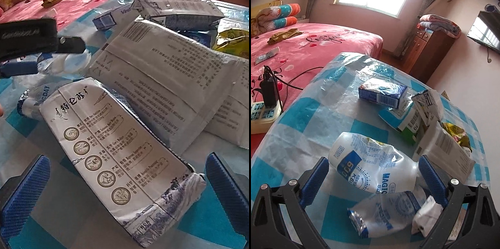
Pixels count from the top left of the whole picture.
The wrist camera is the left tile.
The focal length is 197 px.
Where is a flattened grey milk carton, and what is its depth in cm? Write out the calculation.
Pixel: (125, 158)
Opposite edges: (87, 184), (146, 126)
Size in the image = sqrt((146 - 87)**2 + (184 - 126)**2) = 83 px
True size ~ 5.2 cm
Depth = focal length * true size / size in the image = 197 * 5.2 / 83 = 12.3 cm
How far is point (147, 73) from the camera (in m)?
0.16
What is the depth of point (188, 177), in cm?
10.5
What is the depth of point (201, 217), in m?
0.11
